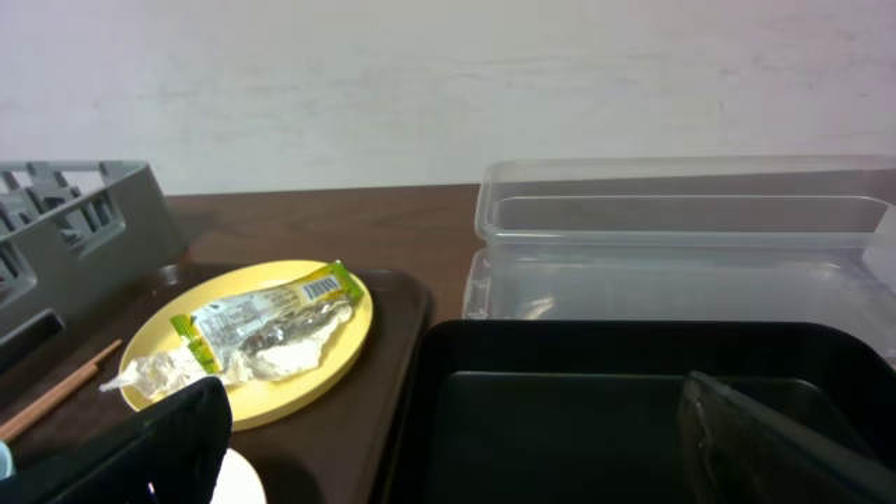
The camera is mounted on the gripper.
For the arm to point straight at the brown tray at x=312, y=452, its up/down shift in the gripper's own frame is 156 millimetres down.
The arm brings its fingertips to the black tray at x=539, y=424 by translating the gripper 58 millimetres to the right, 143 millimetres down and 138 millimetres forward.
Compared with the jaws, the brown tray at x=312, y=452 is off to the left.
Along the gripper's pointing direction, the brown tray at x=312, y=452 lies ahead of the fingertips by 127 millimetres.
